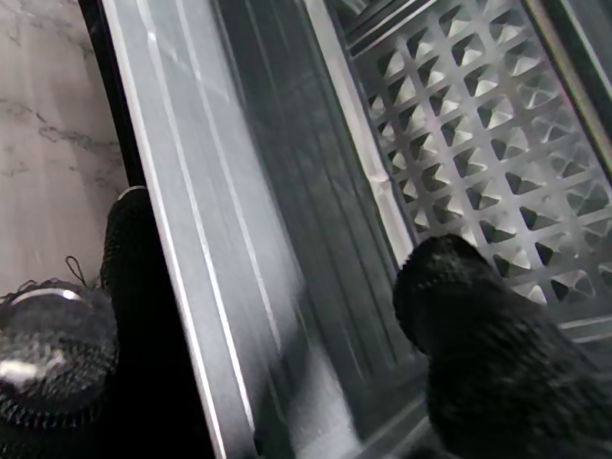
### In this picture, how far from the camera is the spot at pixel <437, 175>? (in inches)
11.1 inches

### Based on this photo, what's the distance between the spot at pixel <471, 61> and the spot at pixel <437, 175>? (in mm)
67 millimetres

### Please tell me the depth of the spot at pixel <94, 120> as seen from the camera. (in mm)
177 millimetres

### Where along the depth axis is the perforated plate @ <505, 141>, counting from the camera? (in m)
0.260 metres

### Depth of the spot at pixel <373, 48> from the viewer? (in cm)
29.9 centimetres

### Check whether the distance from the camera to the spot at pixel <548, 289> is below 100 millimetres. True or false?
false

